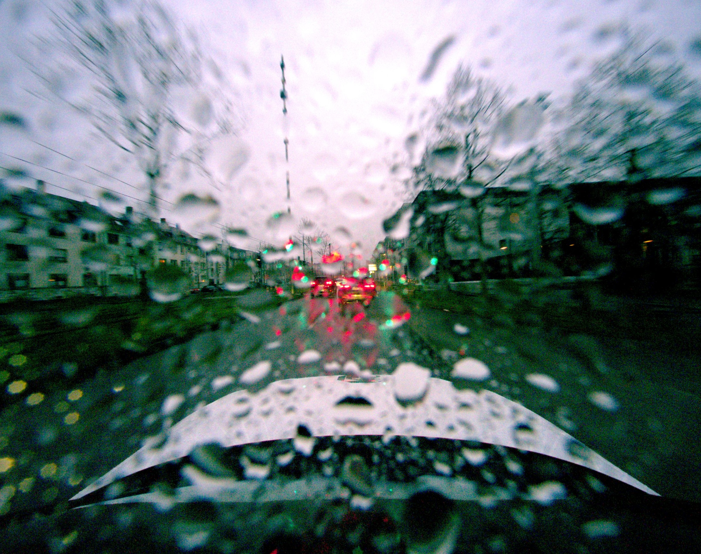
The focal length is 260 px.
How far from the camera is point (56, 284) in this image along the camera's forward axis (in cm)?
3284

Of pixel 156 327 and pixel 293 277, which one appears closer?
pixel 156 327

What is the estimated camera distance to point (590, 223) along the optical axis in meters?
14.2

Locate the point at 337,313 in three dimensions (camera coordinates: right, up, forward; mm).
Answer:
(-793, -1673, 11830)

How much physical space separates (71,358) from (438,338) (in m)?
7.05

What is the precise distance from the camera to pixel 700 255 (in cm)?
1170

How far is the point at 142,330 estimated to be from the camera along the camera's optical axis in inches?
267

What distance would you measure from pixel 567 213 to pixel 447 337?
13201 mm

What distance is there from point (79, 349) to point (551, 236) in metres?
22.3

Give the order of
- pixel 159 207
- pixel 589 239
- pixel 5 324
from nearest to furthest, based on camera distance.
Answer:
1. pixel 159 207
2. pixel 5 324
3. pixel 589 239

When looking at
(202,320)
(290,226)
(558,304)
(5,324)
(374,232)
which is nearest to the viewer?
(202,320)

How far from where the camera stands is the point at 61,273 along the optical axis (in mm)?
33322

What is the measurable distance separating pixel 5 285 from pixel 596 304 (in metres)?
49.5

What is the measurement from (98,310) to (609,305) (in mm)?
24225

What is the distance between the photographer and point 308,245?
1336 inches

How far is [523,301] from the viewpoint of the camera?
10.6 metres

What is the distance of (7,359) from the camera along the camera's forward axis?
15.7 feet

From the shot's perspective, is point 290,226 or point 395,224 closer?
point 395,224

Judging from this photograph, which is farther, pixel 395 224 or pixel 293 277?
pixel 293 277

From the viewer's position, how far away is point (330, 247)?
48.6m

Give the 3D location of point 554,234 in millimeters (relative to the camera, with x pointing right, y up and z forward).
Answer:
(12747, 2581, 16800)

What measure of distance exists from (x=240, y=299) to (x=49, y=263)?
106ft

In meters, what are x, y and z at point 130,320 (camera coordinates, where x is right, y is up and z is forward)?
(-8.69, -1.72, 10.13)
